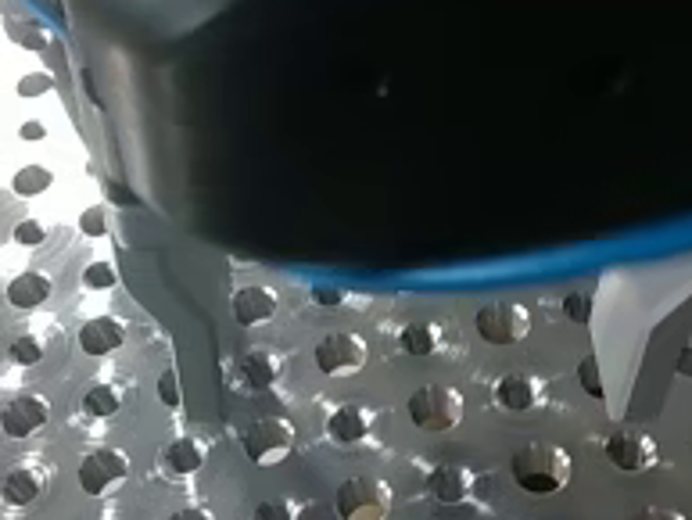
If you stretched a string from pixel [112, 410] straight to pixel [249, 274], how long would it be?
Answer: About 3.5 cm, straight-line.
Depth of pixel [507, 507] from the viewer?
Answer: About 16.5 cm.
How far away does pixel [112, 410] sit from the point where this was shot?
Answer: Close to 18.8 cm.
Estimate, in the real 3D scene, the distance from pixel [335, 299] to pixel [91, 446].
Answer: The distance is about 5.0 cm.
